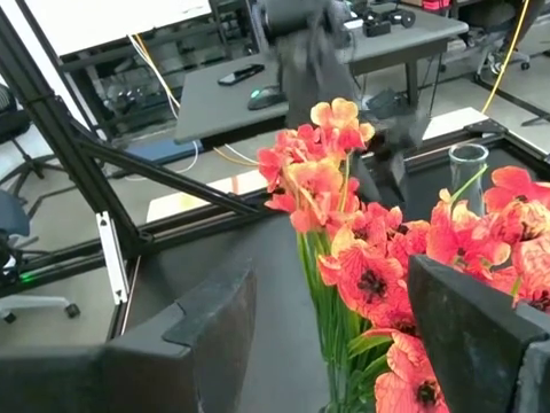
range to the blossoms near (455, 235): 150 mm
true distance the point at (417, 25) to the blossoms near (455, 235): 1013 mm
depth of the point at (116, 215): 653 mm
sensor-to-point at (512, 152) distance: 660 mm
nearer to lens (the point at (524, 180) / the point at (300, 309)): the point at (524, 180)
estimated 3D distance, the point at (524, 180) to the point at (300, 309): 380 mm
